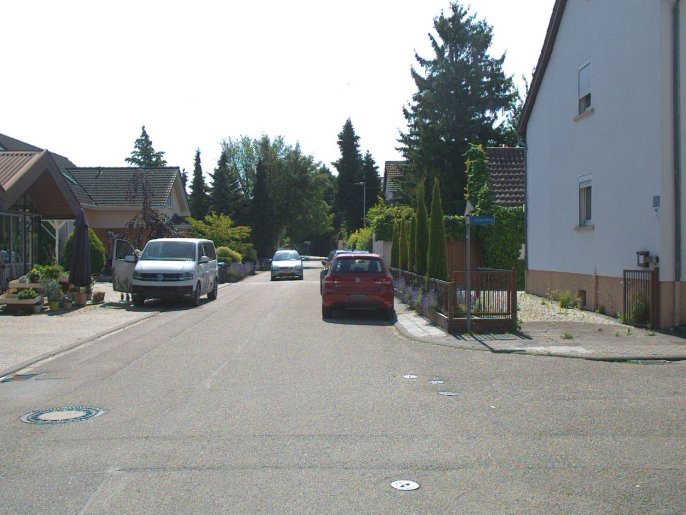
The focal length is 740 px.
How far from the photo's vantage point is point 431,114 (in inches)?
2095

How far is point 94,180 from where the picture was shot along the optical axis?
46.2 m

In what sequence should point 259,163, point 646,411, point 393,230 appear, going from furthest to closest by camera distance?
1. point 259,163
2. point 393,230
3. point 646,411

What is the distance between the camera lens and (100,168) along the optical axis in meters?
47.2

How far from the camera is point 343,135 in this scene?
69378 mm

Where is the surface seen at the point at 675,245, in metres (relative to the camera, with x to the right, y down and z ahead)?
(6.39, -0.22, 14.34)

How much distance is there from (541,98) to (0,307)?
1668 centimetres

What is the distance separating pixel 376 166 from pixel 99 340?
55.2 meters

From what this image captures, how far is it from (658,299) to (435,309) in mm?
4390

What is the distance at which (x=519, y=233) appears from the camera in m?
28.6

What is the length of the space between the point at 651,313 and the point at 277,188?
5273 centimetres

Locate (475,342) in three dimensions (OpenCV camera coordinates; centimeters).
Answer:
(228, 140, 1288)

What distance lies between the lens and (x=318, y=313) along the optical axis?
1859cm

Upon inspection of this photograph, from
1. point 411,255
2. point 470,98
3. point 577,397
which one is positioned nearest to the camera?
point 577,397

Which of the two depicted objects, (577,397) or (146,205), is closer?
(577,397)

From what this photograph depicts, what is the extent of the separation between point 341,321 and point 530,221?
30.7ft

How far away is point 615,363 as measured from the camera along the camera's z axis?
10.7 meters

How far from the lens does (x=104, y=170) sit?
47598 mm

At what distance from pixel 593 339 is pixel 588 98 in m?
8.22

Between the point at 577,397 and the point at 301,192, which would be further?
the point at 301,192

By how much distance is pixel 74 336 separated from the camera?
14643 millimetres

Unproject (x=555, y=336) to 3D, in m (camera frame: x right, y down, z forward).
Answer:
(3.86, 1.37, 13.57)

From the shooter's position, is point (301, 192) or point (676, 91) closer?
point (676, 91)
